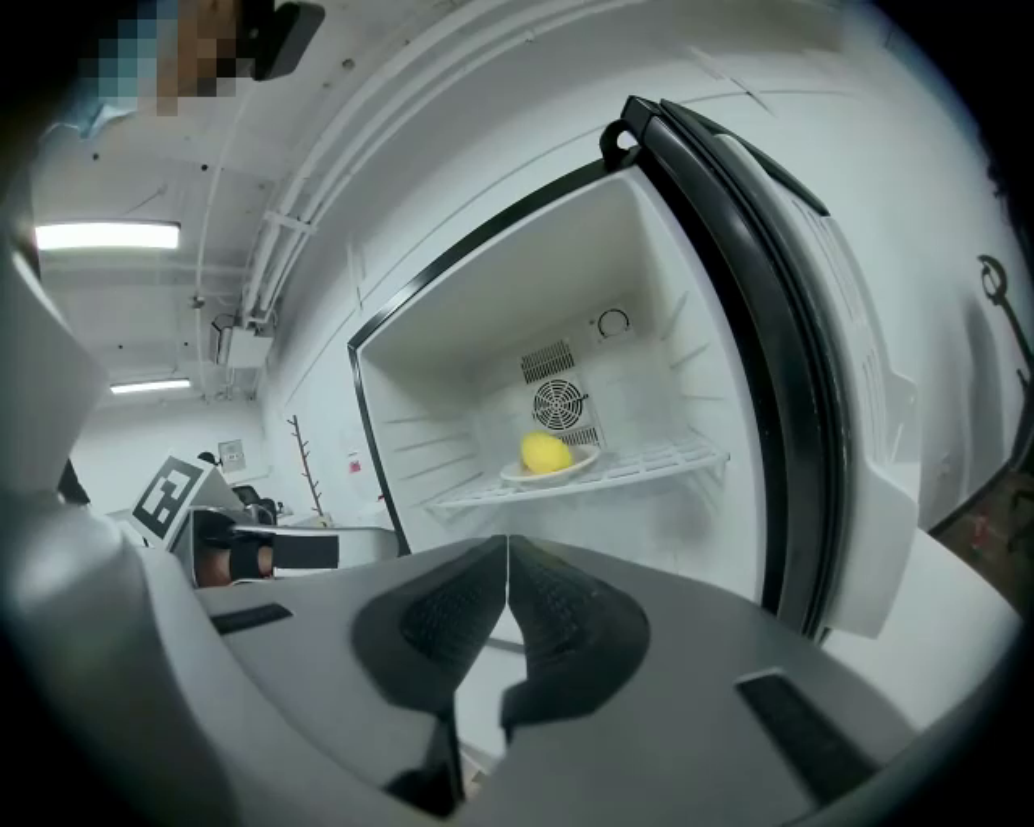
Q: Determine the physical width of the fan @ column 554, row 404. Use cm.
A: 8.3 cm
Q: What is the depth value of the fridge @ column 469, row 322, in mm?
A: 317 mm
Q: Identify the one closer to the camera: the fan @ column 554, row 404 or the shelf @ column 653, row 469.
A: the shelf
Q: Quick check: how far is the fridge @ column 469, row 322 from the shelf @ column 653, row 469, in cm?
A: 28.0 cm
